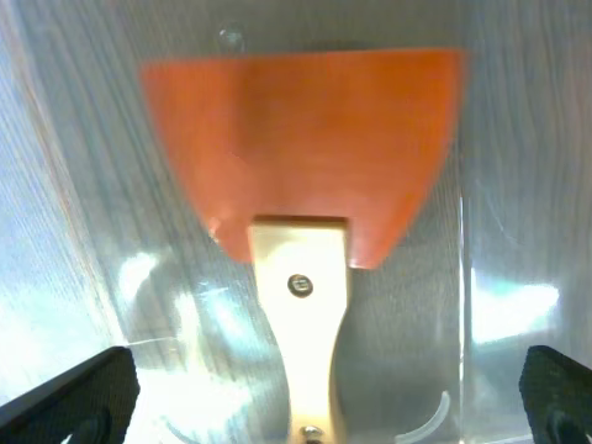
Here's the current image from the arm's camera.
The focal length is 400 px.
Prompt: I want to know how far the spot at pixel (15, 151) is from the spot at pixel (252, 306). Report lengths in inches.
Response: Straight line: 4.5in.

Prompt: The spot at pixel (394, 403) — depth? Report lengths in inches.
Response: 7.6in or so.

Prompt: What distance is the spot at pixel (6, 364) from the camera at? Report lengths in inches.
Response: I'd say 7.8in.

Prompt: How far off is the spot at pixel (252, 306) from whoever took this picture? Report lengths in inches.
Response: It's 7.1in away.

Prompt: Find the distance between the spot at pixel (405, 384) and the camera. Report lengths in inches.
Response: Its depth is about 7.5in.

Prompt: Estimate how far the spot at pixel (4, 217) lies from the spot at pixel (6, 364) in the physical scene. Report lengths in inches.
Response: Looks like 2.9in.

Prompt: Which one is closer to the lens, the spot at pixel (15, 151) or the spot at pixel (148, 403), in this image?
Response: The spot at pixel (15, 151), by the look of it.

